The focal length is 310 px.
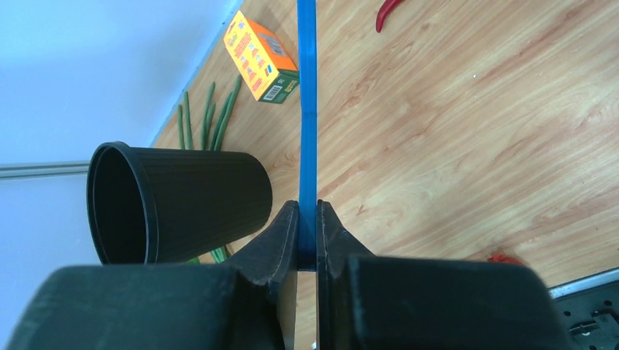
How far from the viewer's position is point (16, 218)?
2.474ft

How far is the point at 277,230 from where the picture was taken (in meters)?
0.107

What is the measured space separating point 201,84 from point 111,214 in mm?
370

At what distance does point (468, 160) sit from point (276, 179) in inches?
14.20

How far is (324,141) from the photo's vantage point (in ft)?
1.844

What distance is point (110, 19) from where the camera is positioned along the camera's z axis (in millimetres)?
597

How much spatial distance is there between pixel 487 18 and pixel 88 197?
695mm

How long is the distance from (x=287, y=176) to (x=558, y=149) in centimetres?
42.4

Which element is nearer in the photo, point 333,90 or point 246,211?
point 333,90

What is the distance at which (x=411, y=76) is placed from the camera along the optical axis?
459 millimetres

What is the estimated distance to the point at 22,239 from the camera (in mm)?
739

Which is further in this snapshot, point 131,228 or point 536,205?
point 131,228

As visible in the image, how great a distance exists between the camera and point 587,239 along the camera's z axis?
35.1 centimetres

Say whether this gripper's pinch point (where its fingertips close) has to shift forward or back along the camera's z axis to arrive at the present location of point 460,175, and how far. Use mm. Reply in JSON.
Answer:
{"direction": "forward", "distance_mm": 278}

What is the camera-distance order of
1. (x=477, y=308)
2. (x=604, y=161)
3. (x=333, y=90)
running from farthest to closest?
(x=333, y=90) → (x=604, y=161) → (x=477, y=308)

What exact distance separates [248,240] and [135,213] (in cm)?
24.0

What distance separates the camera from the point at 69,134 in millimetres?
796

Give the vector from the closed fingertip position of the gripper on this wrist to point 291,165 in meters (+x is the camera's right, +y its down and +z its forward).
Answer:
(-0.023, -0.034, 0.465)

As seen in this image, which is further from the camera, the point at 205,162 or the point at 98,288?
the point at 205,162

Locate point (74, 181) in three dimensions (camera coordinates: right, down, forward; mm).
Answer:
(-659, 22, 881)

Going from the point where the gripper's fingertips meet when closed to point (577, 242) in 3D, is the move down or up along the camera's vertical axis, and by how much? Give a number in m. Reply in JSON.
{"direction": "down", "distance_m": 0.062}

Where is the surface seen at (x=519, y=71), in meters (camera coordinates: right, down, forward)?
(0.259, -0.125, 0.377)

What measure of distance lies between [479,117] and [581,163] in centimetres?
11.9

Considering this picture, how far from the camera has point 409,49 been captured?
45.8 cm

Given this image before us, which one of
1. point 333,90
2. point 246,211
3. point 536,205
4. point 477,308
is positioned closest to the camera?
point 477,308

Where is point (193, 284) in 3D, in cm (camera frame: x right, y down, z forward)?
(-1.2, 1.2, 3.3)

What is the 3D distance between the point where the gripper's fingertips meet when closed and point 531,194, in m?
0.364
